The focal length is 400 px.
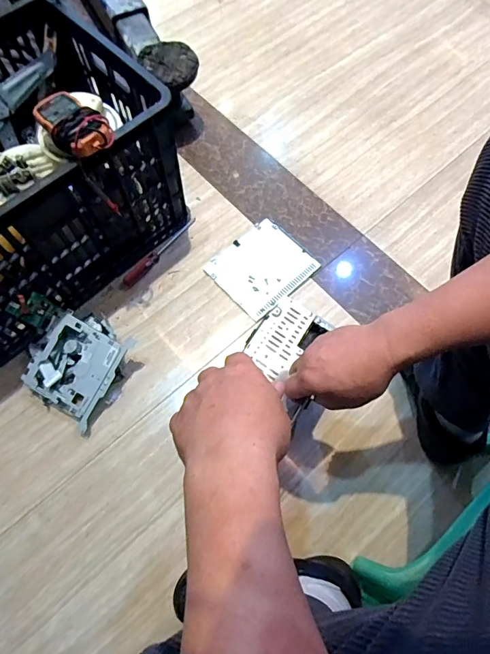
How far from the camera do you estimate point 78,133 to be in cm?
51.3

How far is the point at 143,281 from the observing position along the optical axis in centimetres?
79.2

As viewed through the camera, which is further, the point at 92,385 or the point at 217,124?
the point at 217,124

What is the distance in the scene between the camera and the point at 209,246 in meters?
0.831

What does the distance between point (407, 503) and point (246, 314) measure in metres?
0.418

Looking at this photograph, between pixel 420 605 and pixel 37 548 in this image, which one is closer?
pixel 420 605

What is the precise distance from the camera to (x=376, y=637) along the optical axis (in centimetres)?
27.0

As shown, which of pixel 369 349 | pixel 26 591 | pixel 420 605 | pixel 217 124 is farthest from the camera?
pixel 217 124

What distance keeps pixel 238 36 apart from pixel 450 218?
28.64 inches

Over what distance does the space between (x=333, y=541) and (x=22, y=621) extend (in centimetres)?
48.3

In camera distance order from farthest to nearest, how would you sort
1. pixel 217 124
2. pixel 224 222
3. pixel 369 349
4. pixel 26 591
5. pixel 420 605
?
pixel 217 124 > pixel 224 222 > pixel 26 591 > pixel 369 349 > pixel 420 605

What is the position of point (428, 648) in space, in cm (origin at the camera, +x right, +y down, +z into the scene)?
(12.1, 21.2, 26.6)

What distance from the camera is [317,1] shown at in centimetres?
110.7

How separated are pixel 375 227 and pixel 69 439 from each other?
71.0cm

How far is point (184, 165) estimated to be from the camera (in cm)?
90.0

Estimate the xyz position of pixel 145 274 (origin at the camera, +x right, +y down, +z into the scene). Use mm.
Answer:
(-194, -103, 793)

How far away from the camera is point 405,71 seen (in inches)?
40.05

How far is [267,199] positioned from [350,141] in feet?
0.846

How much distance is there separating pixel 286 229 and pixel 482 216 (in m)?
0.463

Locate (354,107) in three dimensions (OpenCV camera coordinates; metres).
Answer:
(0.263, -0.524, 0.968)

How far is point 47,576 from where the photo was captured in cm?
62.4

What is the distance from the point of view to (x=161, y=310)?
2.541 feet

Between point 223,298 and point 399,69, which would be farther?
point 399,69
